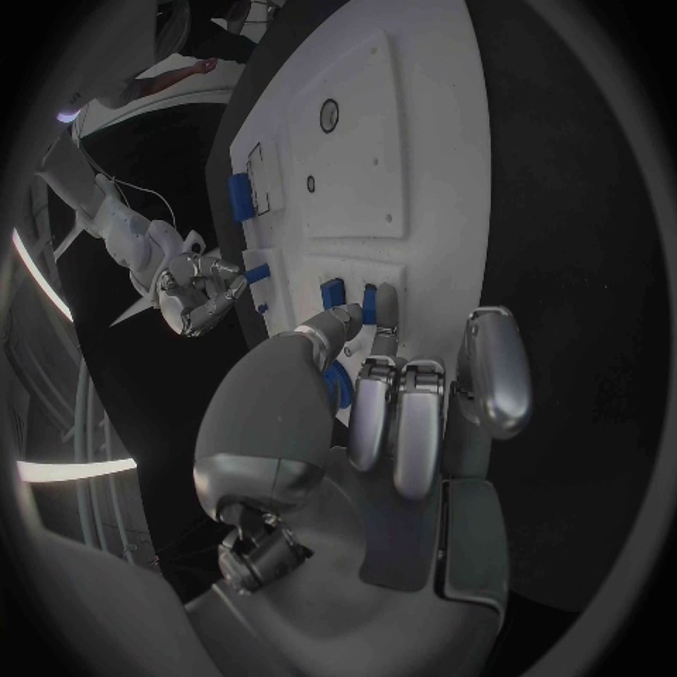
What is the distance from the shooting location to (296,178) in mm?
157

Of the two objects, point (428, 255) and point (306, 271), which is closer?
point (428, 255)

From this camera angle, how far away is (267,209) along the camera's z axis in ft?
0.634

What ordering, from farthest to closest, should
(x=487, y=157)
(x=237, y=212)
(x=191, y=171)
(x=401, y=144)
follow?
(x=191, y=171)
(x=237, y=212)
(x=401, y=144)
(x=487, y=157)

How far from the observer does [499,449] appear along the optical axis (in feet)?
0.376

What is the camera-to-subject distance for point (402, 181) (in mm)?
97

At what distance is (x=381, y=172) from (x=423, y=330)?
94 mm

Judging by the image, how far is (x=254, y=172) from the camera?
19.2 centimetres

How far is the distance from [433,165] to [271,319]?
1.001 feet

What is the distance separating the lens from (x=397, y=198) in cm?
10.3

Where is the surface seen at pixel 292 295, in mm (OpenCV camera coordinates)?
(-70, -50, 263)

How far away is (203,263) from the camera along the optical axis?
21.8 cm

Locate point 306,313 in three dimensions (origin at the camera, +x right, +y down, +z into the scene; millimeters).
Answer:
(-46, -28, 250)

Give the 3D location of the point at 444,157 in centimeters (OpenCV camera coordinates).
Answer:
(5.8, -8.3, 7.9)

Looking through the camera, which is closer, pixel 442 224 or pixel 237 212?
pixel 442 224

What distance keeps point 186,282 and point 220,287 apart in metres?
0.053

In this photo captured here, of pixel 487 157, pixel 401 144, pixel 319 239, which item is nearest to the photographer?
pixel 487 157

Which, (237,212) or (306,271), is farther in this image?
(237,212)

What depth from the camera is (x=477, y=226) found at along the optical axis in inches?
3.27

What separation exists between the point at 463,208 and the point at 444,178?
0.017 metres

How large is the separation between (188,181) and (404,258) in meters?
1.567

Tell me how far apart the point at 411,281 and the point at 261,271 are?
0.212m

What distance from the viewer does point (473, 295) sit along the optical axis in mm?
100
